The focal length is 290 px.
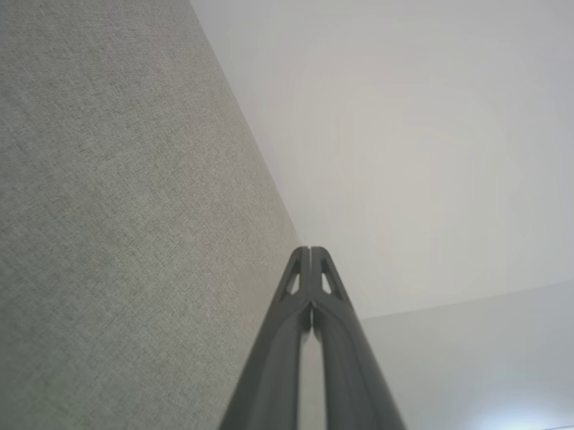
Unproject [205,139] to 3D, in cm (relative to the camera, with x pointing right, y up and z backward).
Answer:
(-7.6, 7.2, -28.4)

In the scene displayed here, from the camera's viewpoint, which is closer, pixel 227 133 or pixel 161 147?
pixel 161 147

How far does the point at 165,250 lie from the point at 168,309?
0.123 feet

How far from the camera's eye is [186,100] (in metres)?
0.274

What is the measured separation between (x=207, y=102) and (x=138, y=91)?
9.5 centimetres

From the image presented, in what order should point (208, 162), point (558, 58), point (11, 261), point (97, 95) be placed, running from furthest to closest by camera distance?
point (558, 58), point (208, 162), point (97, 95), point (11, 261)

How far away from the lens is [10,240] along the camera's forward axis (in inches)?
5.25

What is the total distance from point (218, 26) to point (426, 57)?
0.357 metres

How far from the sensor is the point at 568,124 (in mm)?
444

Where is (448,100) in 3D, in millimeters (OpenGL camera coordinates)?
(279, 199, -479)

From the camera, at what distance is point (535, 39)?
0.390 metres

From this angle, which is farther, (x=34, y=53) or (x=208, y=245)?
(x=208, y=245)

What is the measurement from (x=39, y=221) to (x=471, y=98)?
574mm

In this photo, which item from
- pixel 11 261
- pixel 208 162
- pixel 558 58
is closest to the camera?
pixel 11 261

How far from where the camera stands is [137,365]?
170 mm

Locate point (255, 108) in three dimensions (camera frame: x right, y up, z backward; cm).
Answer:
(-6.2, 20.9, -58.1)

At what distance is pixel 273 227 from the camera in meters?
0.363

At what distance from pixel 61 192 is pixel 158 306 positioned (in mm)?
83

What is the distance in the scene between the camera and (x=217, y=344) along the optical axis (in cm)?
22.4

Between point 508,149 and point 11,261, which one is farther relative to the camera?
point 508,149

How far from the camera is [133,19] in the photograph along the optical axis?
241mm

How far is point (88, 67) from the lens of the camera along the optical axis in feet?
0.619

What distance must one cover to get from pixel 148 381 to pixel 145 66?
0.224 m
